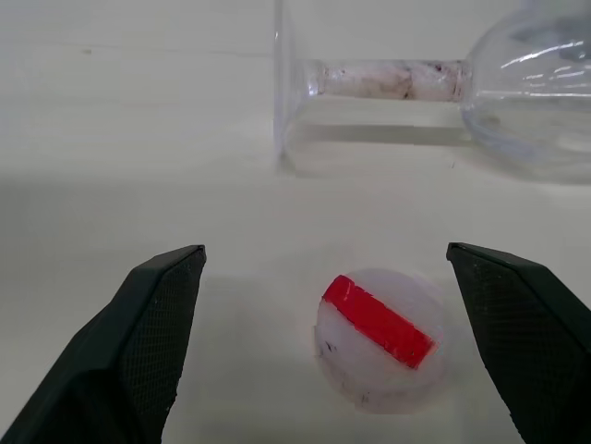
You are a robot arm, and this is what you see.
> which one is more distant the point at <148, 425> or the point at <245, 324>
the point at <245, 324>
> Tell me how far into the scene the point at <439, 71> sits, measured from the camera. In centimetres, please.
about 15.4 centimetres
> Would you say the point at <552, 311> sits under 4 centimetres away from the camera? Yes or no?
no
> Which of the point at <479, 297> and the point at <358, 285> is the camera farther from?
the point at <358, 285>
> Say the depth of the point at <439, 159>. In centimetres, please.
about 18.3 centimetres
> How far from the point at <439, 159> is the point at <148, 425> (centimetres)?
about 16.9 centimetres
